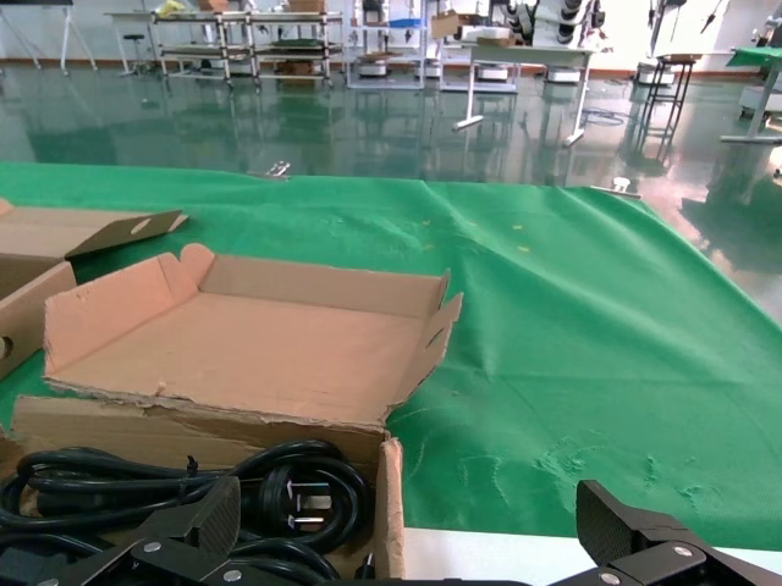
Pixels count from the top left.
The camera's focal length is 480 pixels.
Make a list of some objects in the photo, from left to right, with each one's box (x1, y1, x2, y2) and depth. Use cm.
green cloth: [0, 164, 782, 548], 39.0 cm
open cardboard box: [0, 199, 186, 380], 45.8 cm
black power cable: [0, 441, 374, 586], 24.8 cm
open cardboard box: [13, 244, 462, 577], 33.8 cm
metal shelf rack: [153, 10, 342, 87], 453.2 cm
metal shelf rack: [343, 0, 428, 90], 413.6 cm
open cardboard box: [430, 10, 461, 39], 282.1 cm
metal shelf rack: [439, 42, 522, 94], 414.5 cm
white folding table: [453, 44, 594, 146], 264.1 cm
black stool: [641, 54, 701, 138], 316.9 cm

